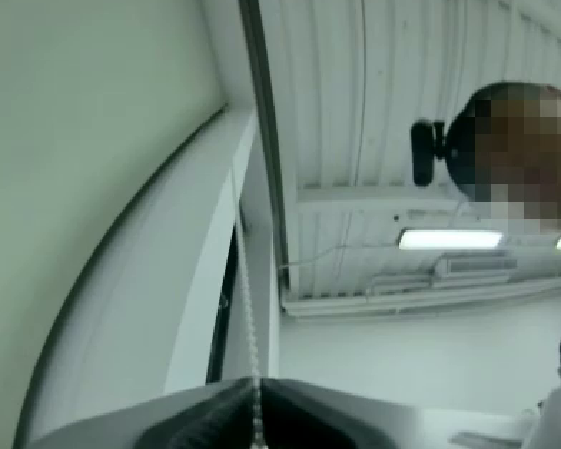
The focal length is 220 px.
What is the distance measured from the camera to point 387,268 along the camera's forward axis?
7.180 feet

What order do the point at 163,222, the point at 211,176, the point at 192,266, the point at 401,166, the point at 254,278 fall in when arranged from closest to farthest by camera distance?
1. the point at 192,266
2. the point at 163,222
3. the point at 211,176
4. the point at 254,278
5. the point at 401,166

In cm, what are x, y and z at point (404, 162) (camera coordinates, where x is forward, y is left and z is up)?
(148.0, -87.5, 46.4)

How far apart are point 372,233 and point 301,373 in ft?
5.021

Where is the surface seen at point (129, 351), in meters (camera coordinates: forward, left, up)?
(0.149, 0.143, -0.116)

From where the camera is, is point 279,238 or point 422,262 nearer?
point 279,238

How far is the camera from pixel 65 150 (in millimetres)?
158

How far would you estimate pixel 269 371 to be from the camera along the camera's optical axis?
77.0 centimetres

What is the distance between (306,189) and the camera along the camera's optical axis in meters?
1.587

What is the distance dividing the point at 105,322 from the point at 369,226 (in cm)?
193.2

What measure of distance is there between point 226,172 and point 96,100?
0.253 metres

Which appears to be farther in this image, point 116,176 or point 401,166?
point 401,166

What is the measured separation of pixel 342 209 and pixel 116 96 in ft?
4.767

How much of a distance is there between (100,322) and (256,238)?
122.3 cm

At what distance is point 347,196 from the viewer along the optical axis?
4.958 ft

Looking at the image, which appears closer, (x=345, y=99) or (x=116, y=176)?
(x=116, y=176)

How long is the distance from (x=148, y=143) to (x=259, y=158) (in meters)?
0.905

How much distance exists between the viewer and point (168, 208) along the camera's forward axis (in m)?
0.334

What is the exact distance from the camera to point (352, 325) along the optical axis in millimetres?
2236

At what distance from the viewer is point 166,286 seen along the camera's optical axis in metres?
0.210

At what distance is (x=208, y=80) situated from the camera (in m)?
0.738

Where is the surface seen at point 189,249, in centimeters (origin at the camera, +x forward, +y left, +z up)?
(25.5, 11.4, -2.9)

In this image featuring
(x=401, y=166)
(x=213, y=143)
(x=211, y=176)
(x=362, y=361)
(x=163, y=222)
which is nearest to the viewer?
(x=163, y=222)
